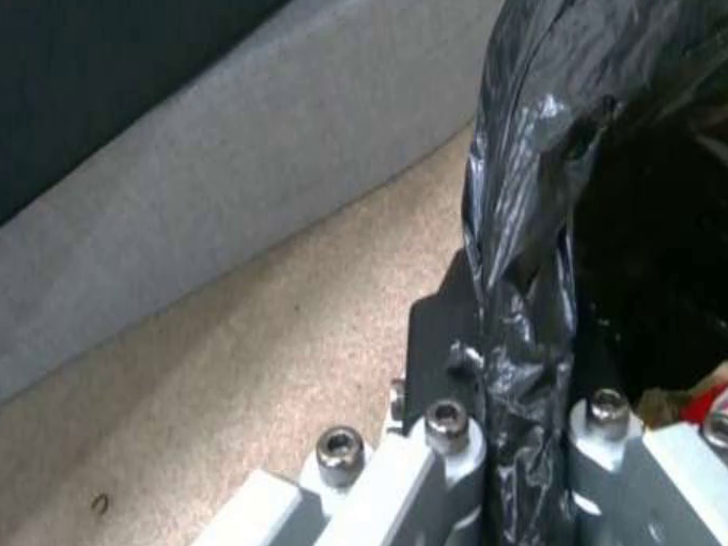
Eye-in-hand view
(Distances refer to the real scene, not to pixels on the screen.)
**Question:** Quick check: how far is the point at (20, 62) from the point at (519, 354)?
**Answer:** About 29 cm.

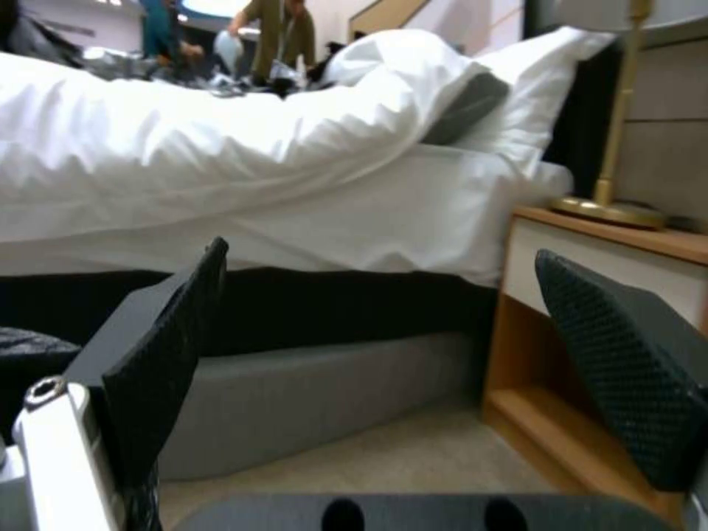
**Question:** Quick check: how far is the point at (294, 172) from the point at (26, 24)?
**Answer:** About 42 cm.

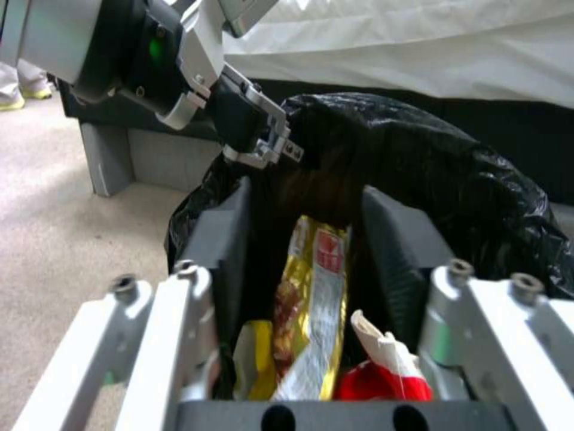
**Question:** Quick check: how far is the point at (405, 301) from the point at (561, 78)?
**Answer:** About 52 cm.

